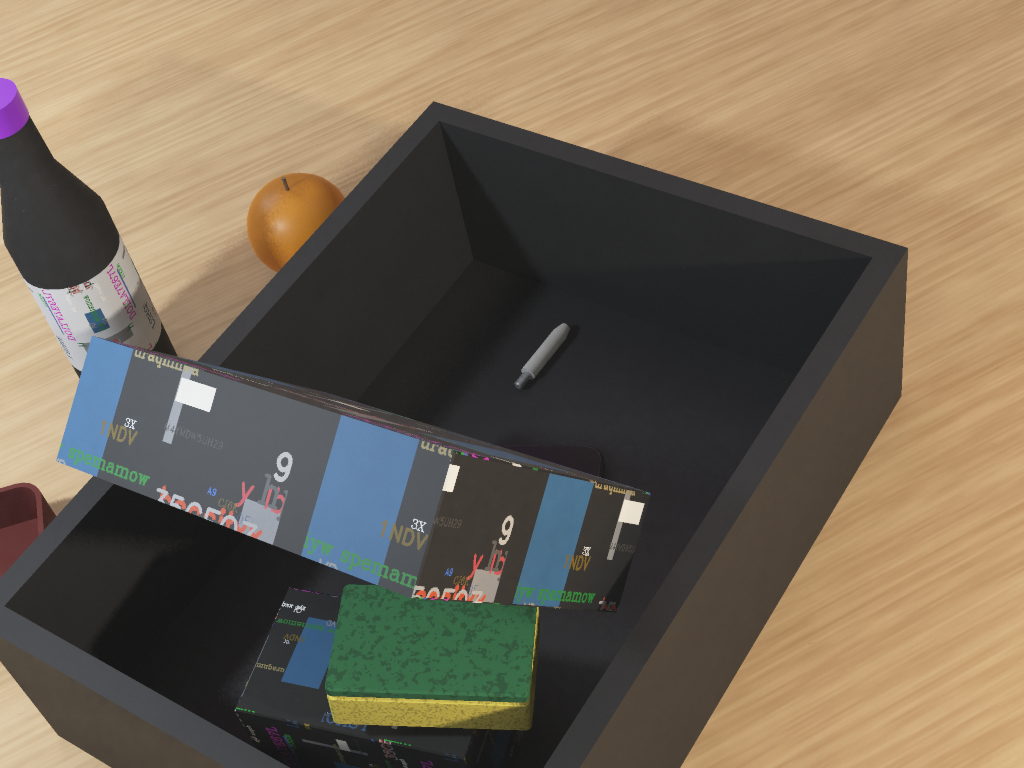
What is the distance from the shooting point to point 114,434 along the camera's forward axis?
0.69 m

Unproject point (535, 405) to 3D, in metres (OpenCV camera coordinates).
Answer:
(0.014, 0.013, 0.946)

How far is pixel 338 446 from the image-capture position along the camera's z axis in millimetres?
630

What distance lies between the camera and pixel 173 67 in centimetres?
121.8

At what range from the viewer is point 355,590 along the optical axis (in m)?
0.75

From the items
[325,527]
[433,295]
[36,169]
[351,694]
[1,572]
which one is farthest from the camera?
[433,295]

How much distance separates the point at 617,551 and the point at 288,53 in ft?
2.02

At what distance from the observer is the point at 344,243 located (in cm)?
90.3

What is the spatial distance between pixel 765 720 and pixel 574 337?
10.97 inches

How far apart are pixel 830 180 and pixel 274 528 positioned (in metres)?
0.53

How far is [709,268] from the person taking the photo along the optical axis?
903 millimetres

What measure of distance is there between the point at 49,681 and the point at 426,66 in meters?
0.57

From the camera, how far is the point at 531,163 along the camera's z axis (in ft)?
3.03

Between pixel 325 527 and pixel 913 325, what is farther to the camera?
pixel 913 325

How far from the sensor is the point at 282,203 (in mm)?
1007

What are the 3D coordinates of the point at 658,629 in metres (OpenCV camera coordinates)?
(0.064, 0.107, 0.701)

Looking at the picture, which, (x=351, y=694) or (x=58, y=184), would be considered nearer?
(x=351, y=694)
